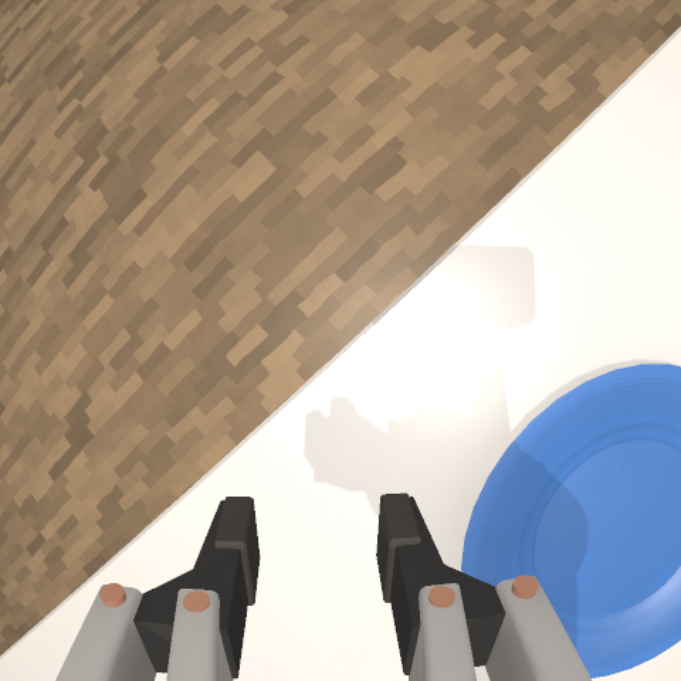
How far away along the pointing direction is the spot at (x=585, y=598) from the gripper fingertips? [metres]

0.056

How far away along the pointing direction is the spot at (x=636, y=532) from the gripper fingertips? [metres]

0.062

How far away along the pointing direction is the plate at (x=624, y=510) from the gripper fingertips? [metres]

0.068

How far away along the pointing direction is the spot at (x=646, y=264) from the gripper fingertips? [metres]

0.104

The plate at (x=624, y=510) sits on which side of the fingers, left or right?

right

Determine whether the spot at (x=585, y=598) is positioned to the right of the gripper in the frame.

yep

